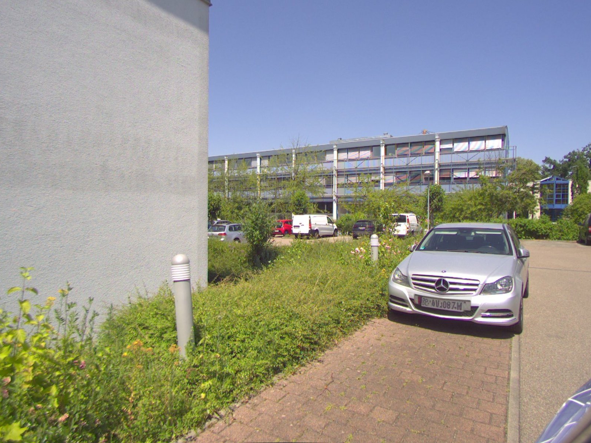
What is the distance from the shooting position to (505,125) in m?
36.1

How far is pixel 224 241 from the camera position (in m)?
18.1

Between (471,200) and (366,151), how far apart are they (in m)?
17.8

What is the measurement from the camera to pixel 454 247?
6.02m

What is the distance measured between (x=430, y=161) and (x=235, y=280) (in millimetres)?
31074

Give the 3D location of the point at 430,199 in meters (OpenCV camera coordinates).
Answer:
(9.04, -1.46, 24.84)

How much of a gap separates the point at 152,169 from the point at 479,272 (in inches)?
241

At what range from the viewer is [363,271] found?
6.95m

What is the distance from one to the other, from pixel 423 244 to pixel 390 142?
38.0m

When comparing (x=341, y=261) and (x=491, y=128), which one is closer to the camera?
(x=341, y=261)

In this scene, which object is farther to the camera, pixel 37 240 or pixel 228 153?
pixel 228 153

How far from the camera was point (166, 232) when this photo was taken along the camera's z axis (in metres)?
7.70

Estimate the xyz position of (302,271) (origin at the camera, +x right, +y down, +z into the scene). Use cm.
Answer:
(13, 87, 656)

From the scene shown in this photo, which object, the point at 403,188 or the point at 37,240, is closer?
the point at 37,240

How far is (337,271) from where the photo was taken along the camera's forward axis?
7.02 meters

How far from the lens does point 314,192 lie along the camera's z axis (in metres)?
39.2

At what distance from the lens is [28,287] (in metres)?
5.63

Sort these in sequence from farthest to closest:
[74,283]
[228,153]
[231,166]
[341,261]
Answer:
[228,153] → [231,166] → [341,261] → [74,283]

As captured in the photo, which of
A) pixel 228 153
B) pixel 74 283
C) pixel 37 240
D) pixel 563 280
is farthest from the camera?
pixel 228 153

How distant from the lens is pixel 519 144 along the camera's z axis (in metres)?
35.3

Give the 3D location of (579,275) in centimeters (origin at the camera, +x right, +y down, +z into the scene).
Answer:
(745, 137, 983)

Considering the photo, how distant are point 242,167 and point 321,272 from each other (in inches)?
1644

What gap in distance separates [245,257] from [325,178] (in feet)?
105
